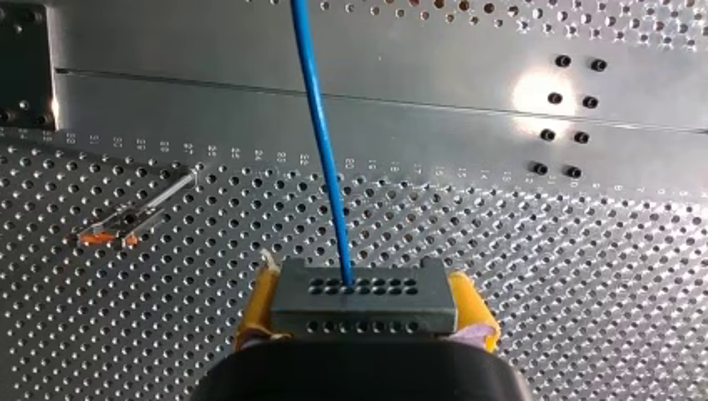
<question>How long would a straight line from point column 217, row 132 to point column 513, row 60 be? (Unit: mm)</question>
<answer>255</answer>
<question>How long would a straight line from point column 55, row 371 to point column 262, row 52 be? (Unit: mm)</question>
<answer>376</answer>
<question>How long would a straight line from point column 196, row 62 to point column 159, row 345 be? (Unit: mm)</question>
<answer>273</answer>
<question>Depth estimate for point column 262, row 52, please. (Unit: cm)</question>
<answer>41.2</answer>
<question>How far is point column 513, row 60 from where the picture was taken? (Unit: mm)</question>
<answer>416</answer>
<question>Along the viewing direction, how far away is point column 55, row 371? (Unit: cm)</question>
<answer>50.2</answer>
